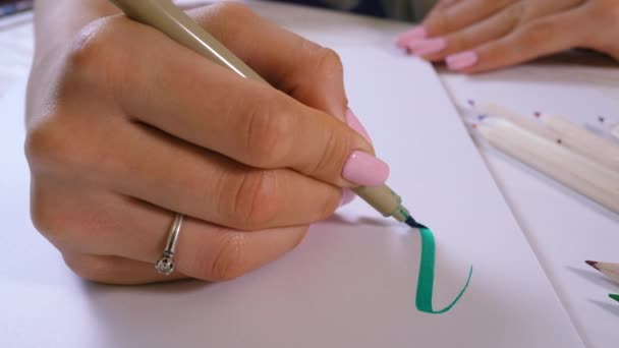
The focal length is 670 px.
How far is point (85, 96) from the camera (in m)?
0.18
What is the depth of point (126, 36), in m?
0.18
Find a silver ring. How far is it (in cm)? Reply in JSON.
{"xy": [170, 247], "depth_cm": 19.3}
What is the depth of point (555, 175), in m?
0.26
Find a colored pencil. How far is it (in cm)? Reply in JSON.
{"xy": [554, 161], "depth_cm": 25.8}
